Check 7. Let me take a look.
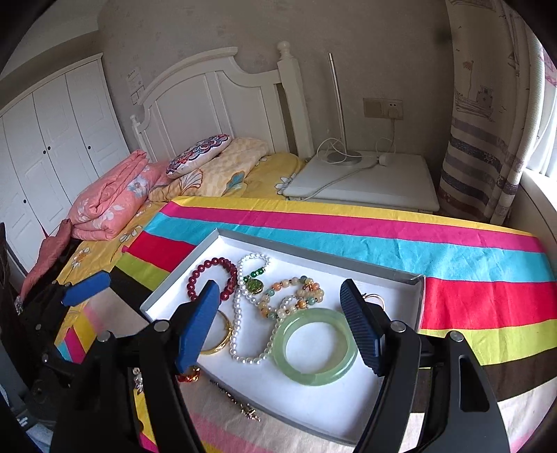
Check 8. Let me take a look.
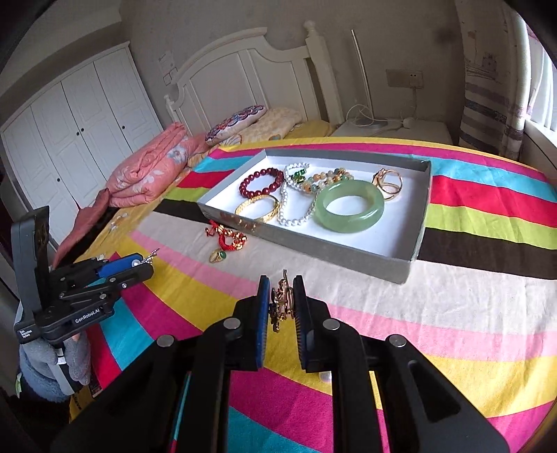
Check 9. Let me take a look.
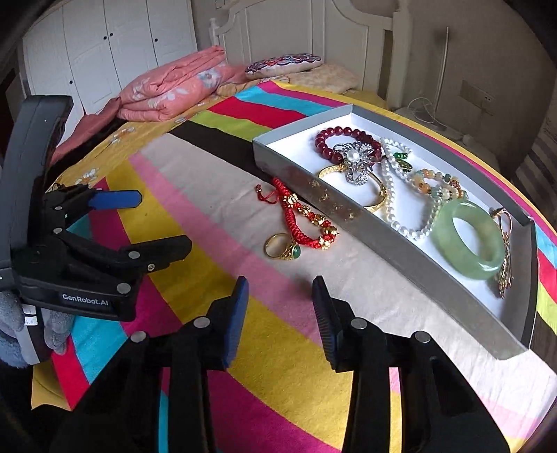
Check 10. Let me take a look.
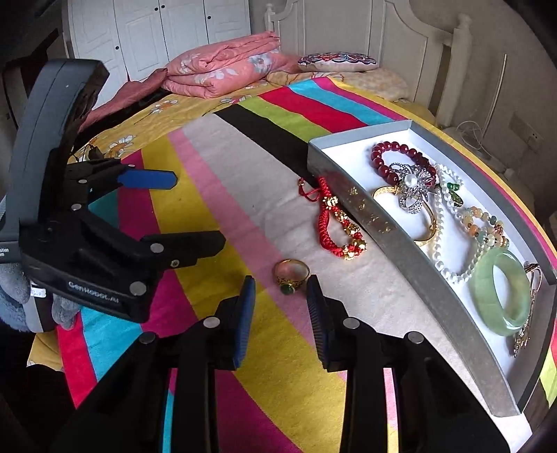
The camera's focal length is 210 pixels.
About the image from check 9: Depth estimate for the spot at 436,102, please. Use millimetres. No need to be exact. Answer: 591 mm
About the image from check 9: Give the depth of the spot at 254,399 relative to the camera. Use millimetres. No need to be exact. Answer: 89 mm
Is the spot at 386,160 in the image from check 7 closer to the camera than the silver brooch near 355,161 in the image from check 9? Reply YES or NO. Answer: NO
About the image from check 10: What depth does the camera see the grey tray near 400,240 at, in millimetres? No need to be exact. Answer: 116 mm
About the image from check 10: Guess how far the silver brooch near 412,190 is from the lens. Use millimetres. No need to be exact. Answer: 150 mm
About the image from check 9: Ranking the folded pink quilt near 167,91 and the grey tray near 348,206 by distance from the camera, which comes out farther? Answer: the folded pink quilt
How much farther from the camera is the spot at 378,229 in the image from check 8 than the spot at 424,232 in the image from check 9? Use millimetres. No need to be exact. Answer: 61 mm
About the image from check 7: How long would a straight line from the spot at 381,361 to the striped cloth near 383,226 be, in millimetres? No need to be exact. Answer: 263 mm
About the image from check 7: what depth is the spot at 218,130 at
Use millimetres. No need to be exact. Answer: 1118 mm
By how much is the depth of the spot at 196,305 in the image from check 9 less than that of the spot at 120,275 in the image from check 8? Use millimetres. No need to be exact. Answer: 38 mm
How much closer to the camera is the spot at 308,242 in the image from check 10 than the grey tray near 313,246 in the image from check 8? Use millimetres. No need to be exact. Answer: 40 mm
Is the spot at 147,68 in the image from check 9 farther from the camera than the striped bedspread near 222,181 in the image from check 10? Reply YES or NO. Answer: YES
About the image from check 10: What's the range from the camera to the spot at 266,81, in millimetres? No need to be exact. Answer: 909 mm
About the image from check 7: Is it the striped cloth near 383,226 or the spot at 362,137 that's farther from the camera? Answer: the spot at 362,137
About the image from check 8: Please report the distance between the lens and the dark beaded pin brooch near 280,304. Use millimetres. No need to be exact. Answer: 115 mm
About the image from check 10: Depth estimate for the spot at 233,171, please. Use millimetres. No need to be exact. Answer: 200 mm
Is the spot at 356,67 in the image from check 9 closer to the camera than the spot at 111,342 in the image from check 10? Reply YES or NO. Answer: NO
